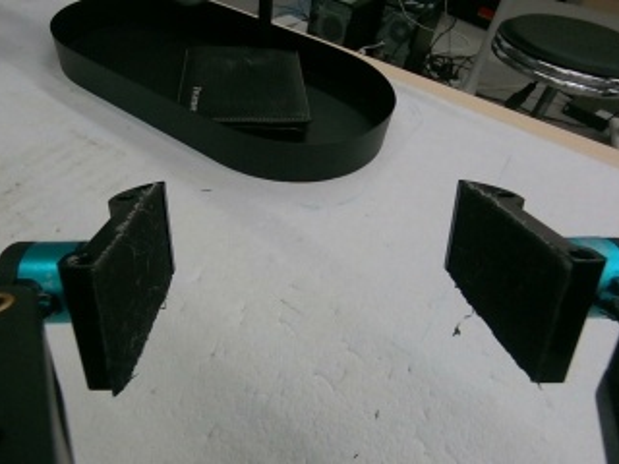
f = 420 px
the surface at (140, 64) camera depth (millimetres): 350
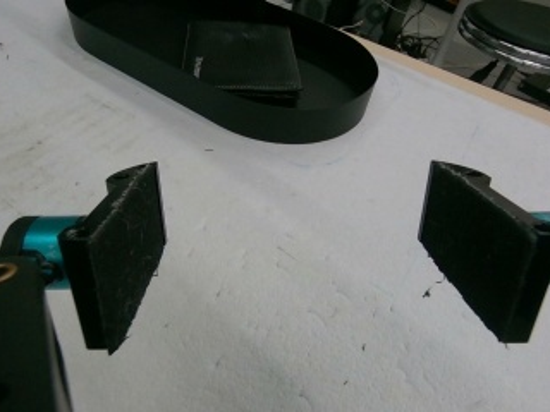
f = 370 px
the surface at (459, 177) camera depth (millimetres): 99
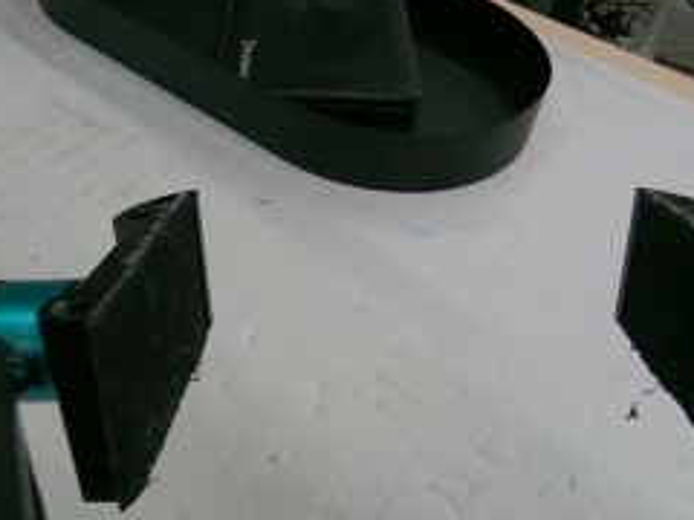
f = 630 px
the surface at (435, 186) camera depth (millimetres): 264
